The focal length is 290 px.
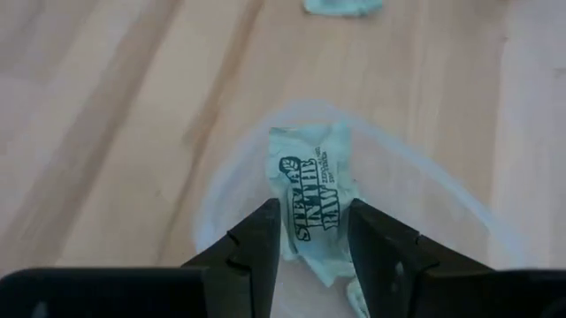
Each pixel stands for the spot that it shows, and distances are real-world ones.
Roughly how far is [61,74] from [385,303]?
18.8 centimetres

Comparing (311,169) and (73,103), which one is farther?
(73,103)

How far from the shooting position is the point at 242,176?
158 mm

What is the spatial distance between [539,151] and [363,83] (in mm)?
134

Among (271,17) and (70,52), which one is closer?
(70,52)

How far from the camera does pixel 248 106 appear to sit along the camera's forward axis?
0.167 meters

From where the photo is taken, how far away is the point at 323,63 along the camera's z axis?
18.2 centimetres

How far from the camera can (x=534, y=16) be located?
22.4cm

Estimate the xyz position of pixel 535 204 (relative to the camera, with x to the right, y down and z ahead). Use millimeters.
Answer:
(165, 27, 186)

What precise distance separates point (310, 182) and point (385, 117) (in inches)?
3.88

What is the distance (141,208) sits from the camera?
0.146m

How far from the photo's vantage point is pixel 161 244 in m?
0.144

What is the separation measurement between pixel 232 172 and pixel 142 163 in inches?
1.85

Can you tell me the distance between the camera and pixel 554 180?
19.2 cm

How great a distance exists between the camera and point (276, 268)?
3.60 inches

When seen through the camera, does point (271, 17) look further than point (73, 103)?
Yes

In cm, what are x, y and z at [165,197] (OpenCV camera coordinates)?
(-6.2, 1.8, 14.9)

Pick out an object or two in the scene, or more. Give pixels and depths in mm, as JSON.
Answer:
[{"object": "Truvia packet", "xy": [315, 199], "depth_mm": 106}]
